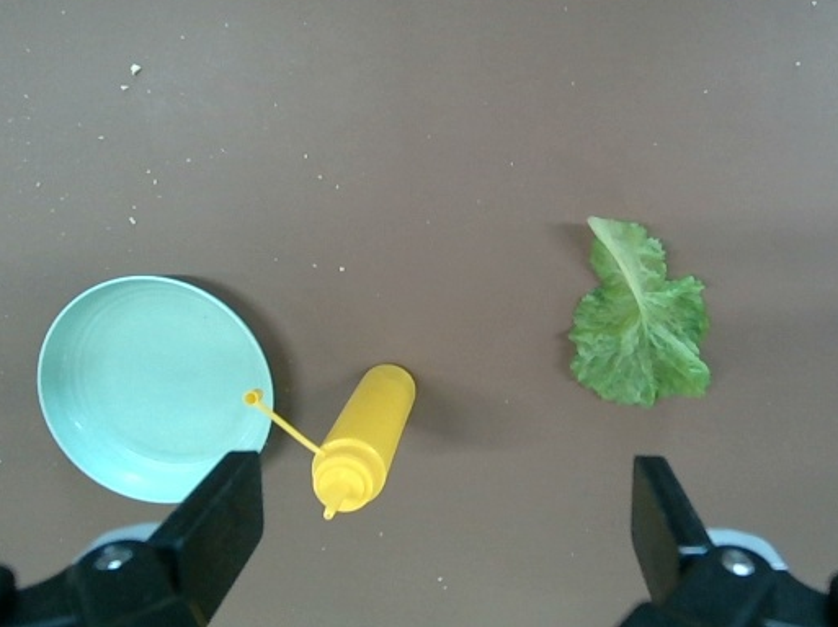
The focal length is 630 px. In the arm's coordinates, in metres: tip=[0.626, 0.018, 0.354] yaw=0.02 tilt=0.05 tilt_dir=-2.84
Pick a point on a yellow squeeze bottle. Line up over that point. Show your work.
Yellow squeeze bottle: pixel (353, 458)
Where the gripper would land: (496, 256)
Gap right in the picture ~ -0.085 m
Gap up in the picture ~ -0.103 m
Picture right, in the arm's axes = (cos(yaw), sin(yaw)) = (cos(0.02), sin(0.02)) = (1.000, 0.020)
Picture up, in the arm's axes = (-sin(yaw), cos(yaw)) = (-0.020, 1.000)
Move = gap right * picture right + gap up * picture up = -0.085 * (1.000, 0.020) + (-0.103) * (-0.020, 1.000) = (-0.083, -0.105) m
Goal = tip + move = (0.626, 0.018) + (-0.083, -0.105) = (0.543, -0.087) m
Length of the move = sqrt((-0.083)**2 + (-0.105)**2) = 0.134 m
Lined up before moving (within 0.02 m)? 0.134 >= 0.02, so no
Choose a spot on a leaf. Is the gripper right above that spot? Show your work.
Leaf: pixel (641, 325)
Where the gripper would land: (496, 256)
Gap right in the picture ~ 0.115 m
Gap up in the picture ~ -0.054 m
Picture right, in the arm's axes = (cos(yaw), sin(yaw)) = (cos(0.02), sin(0.02)) = (1.000, 0.020)
Picture up, in the arm's axes = (-sin(yaw), cos(yaw)) = (-0.020, 1.000)
Move = gap right * picture right + gap up * picture up = 0.115 * (1.000, 0.020) + (-0.054) * (-0.020, 1.000) = (0.116, -0.052) m
Goal = tip + move = (0.626, 0.018) + (0.116, -0.052) = (0.742, -0.034) m
Length of the move = sqrt(0.116**2 + (-0.052)**2) = 0.127 m
Lined up (within 0.02 m)? 0.127 >= 0.02, so no
